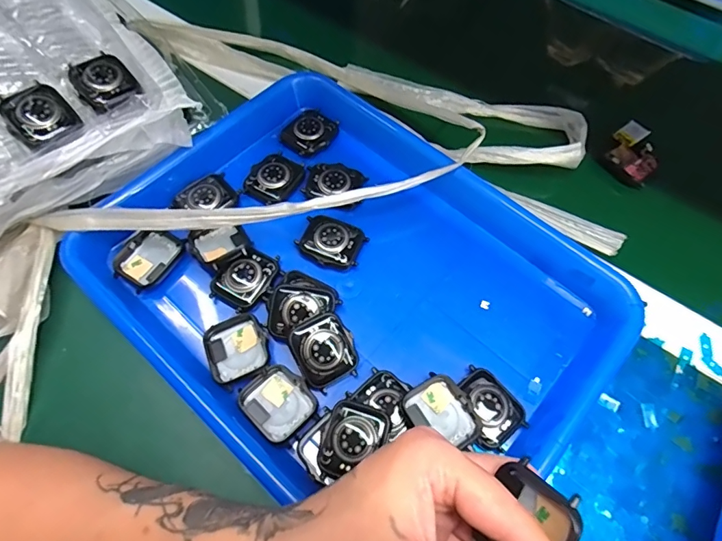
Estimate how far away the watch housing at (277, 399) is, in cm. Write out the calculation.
Edge pixels: (254, 377), (300, 427)
Physical span ~ 4.2 cm
Span in the image = sqrt((300 - 254)**2 + (427 - 377)**2) = 68 px
Focal length ~ 450 px
Depth = focal length * physical span / span in the image = 450 * 4.2 / 68 = 27.8 cm
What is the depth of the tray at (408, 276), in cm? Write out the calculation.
Edge pixels: (139, 176), (556, 467)
Physical span ~ 35.9 cm
Span in the image = sqrt((556 - 139)**2 + (467 - 176)**2) = 508 px
Depth = focal length * physical span / span in the image = 450 * 35.9 / 508 = 31.8 cm
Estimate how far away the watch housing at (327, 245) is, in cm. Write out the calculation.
Edge pixels: (306, 228), (357, 256)
Physical span ~ 4.3 cm
Span in the image = sqrt((357 - 306)**2 + (256 - 228)**2) = 58 px
Depth = focal length * physical span / span in the image = 450 * 4.3 / 58 = 33.4 cm
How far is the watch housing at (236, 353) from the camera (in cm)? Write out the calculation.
Edge pixels: (207, 360), (266, 334)
Physical span ~ 4.2 cm
Span in the image = sqrt((266 - 207)**2 + (360 - 334)**2) = 64 px
Depth = focal length * physical span / span in the image = 450 * 4.2 / 64 = 29.5 cm
